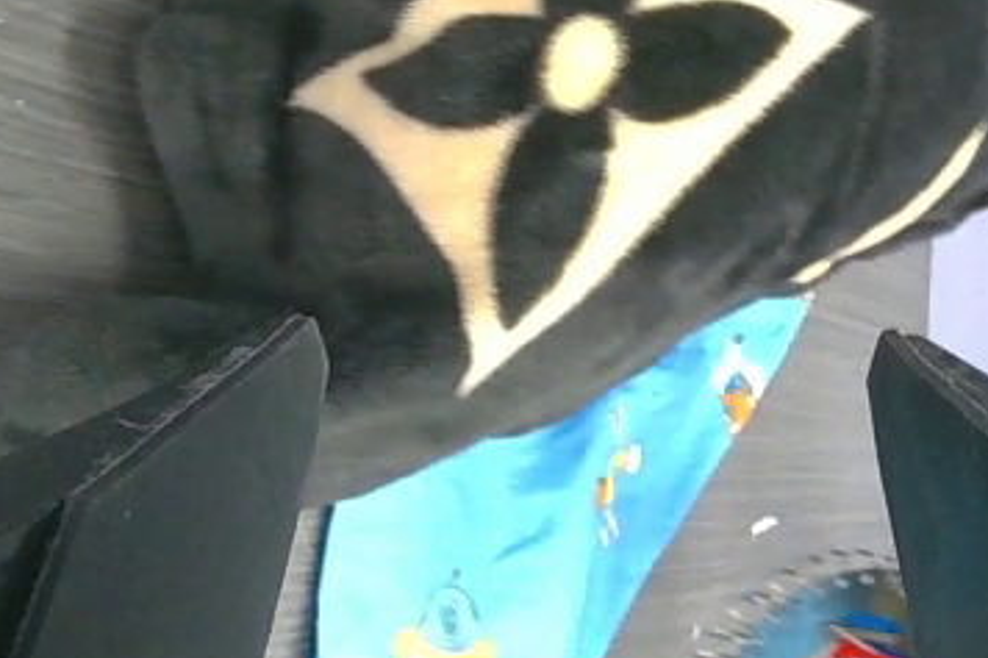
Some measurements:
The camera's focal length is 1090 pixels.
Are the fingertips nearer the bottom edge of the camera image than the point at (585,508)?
no

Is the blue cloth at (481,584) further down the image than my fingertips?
yes

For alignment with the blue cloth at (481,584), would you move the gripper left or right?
left

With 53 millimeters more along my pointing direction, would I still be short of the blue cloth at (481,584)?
yes

